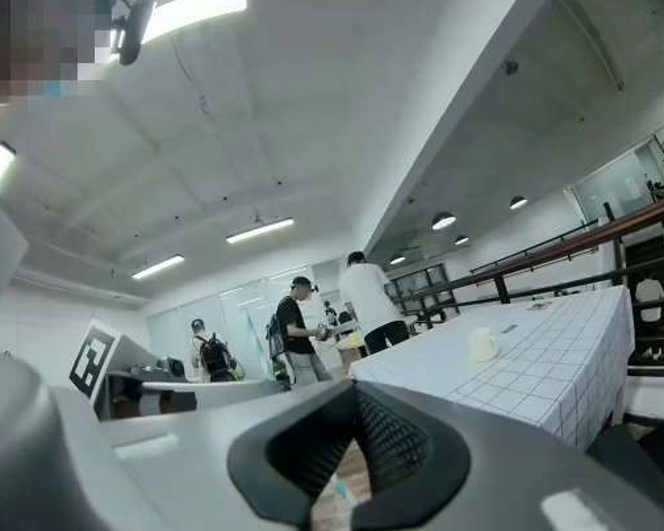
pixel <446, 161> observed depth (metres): 3.47
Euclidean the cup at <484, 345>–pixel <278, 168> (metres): 3.62
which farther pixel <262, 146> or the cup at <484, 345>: pixel <262, 146>
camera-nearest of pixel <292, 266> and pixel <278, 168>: pixel <278, 168>
